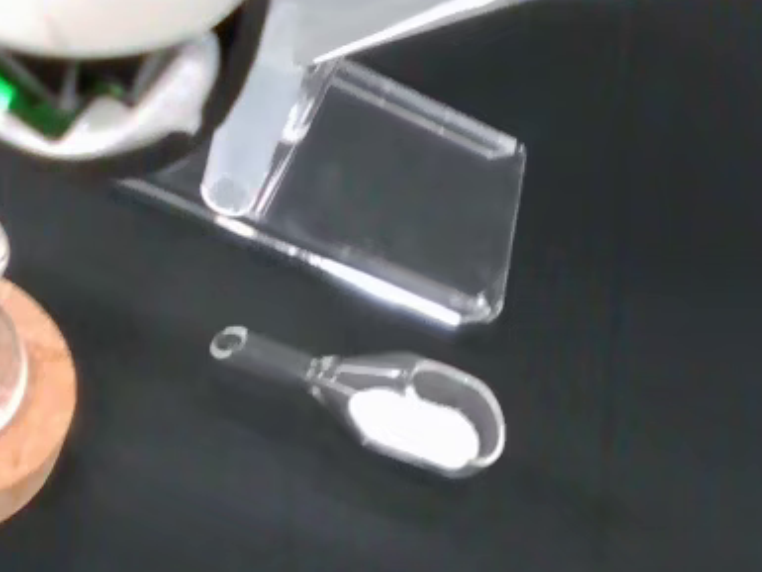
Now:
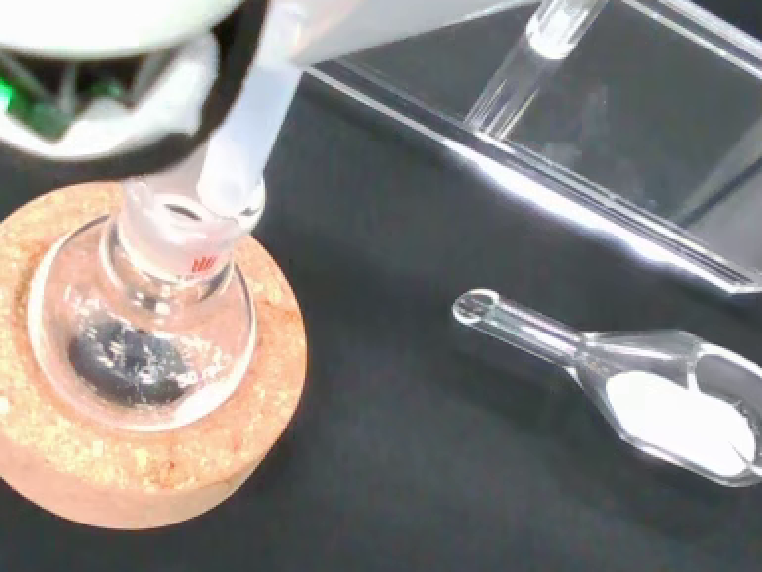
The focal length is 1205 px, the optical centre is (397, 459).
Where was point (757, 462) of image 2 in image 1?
[479, 455]
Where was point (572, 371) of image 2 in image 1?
[316, 391]
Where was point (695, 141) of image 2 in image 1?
[418, 203]
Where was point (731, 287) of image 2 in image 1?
[454, 320]
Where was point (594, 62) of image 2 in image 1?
[325, 143]
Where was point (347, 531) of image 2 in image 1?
[127, 533]
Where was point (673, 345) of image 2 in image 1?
[398, 364]
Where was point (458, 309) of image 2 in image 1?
[214, 347]
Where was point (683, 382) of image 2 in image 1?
[404, 393]
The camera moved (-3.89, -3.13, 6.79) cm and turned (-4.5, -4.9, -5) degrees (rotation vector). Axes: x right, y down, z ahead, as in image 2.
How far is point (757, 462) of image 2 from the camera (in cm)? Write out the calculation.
Match in image 1: (479, 455)
Lens distortion: small
Corrected for the turn = (479, 455) rotated by (4.5, 4.9, 5) degrees = (588, 372)
Disparity in x = 588 - 757 = -169 px
Pixels from centre = 588 - 397 = 191 px
Depth = (focal length · move right - pixels from centre · move ahead) / disparity = (1205 · (-3.89) - 191 · 6.79) / (-169) = (-4687.45 - 1296.89) / (-169) = -5984.34 / (-169) = 35.4 cm
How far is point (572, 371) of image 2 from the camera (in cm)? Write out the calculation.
Match in image 1: (316, 391)
Lens distortion: small
Corrected for the turn = (316, 391) rotated by (4.5, 4.9, 5) degrees = (429, 293)
Disparity in x = 429 - 572 = -143 px
Pixels from centre = 429 - 397 = 32 px
Depth = (focal length · move right - pixels from centre · move ahead) / disparity = (1205 · (-3.89) - 32 · 6.79) / (-143) = (-4687.45 - 217.28) / (-143) = -4904.73 / (-143) = 34.3 cm
